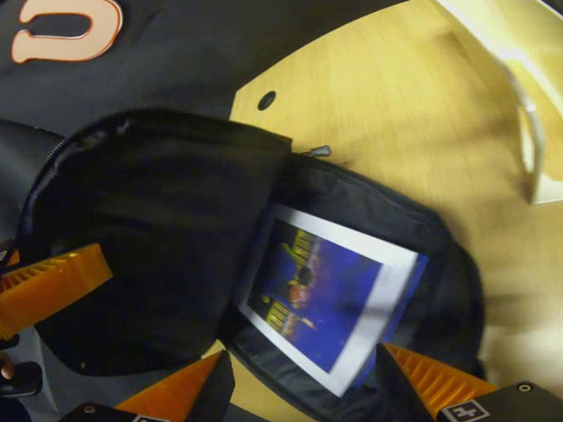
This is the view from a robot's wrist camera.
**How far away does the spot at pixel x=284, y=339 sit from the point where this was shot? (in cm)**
~27.2 cm

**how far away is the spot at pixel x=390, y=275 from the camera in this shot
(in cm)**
~20.3 cm

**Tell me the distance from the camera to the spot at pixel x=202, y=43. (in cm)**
~48.2 cm

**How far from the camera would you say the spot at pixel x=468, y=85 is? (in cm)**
~23.5 cm

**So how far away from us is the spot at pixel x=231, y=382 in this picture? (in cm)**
~12.7 cm

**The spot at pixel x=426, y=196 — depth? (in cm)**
~25.0 cm

